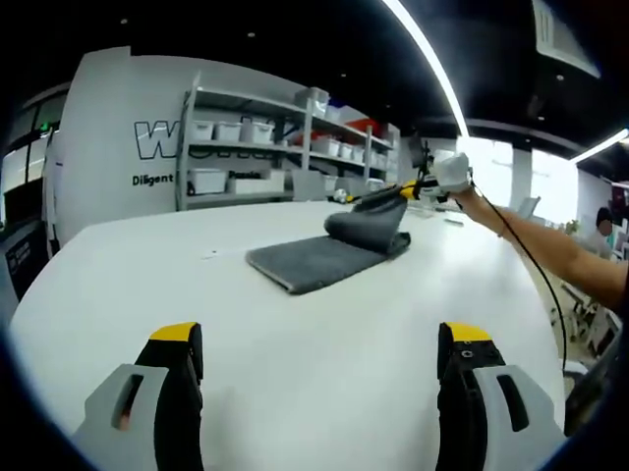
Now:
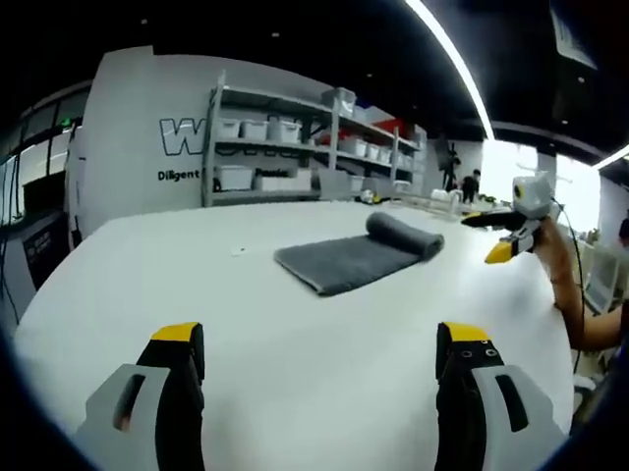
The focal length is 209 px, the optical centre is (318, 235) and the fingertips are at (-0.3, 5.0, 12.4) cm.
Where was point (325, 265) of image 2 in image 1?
[296, 265]
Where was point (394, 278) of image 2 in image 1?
[364, 275]
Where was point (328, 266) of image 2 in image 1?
[299, 265]
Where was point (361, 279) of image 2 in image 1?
[332, 277]
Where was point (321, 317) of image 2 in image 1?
[296, 316]
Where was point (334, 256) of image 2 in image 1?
[305, 255]
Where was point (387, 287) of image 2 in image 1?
[358, 284]
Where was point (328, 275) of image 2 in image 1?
[299, 274]
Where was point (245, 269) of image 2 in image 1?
[217, 271]
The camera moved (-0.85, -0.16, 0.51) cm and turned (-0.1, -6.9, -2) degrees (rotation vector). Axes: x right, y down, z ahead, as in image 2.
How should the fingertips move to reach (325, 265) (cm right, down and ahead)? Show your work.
Same point in image 1: (296, 265)
Lens distortion: small
With the camera's turn undone = (296, 265) rotated by (0.1, 6.9, 2) degrees = (320, 264)
Shift in x = 320 - 325 = -5 px, too small to triangulate
Depth by eye: about 33.7 cm
Right of the camera: about 1.2 cm
Down from the camera: about 5.0 cm
From the fingertips = (right, down, depth) - fingertips = (1.2, 5.0, 33.7) - (-0.3, 5.0, 12.4) = (1.5, 0.0, 21.3) cm
If I closed now, would that point be between the fingertips? no
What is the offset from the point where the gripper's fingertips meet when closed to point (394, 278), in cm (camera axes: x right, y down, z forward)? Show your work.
Same point in image 1: (364, 275)
Lens distortion: small
With the camera's turn undone = (364, 275) rotated by (0.1, 6.9, 2) degrees = (390, 278)
Shift in x = 390 - 394 = -4 px, too small to triangulate
Depth by eye: about 32.9 cm
Right of the camera: about 12.7 cm
Down from the camera: about 7.2 cm
From the fingertips = (right, down, depth) - fingertips = (12.7, 7.2, 32.9) - (-0.3, 5.0, 12.4) = (13.0, 2.2, 20.5) cm
If I closed now, would that point be between the fingertips? no
